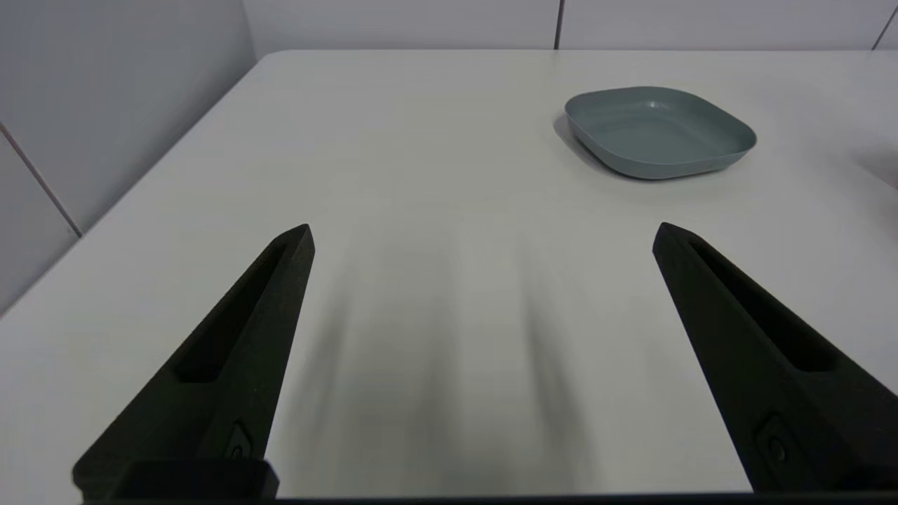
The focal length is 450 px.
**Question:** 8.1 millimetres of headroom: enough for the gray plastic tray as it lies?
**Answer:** Nope.

